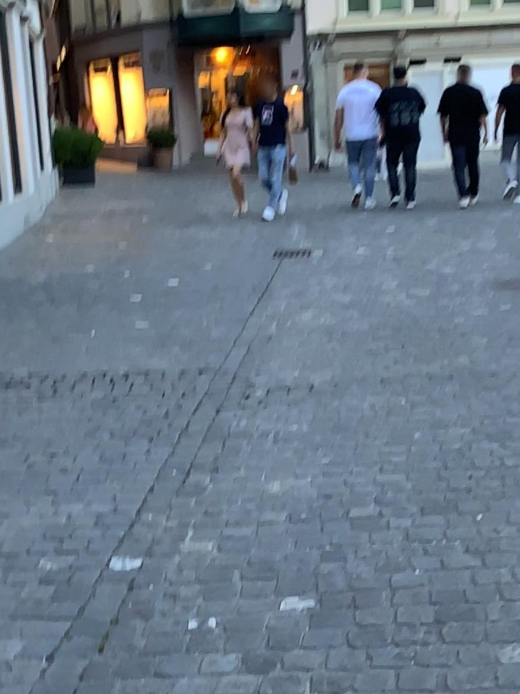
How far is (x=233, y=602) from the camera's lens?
2855mm

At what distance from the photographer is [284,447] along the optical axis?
13.4 feet

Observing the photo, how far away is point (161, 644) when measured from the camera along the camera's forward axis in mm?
2671

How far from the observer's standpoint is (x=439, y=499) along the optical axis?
344 centimetres

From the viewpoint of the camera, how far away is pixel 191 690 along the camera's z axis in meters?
2.44

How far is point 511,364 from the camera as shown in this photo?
4.93 meters

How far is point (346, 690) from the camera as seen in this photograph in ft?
7.76

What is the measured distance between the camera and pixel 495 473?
11.9 ft

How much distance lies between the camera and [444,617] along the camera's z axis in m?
2.65

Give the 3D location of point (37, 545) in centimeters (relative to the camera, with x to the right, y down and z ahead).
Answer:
(-66, 59, 332)
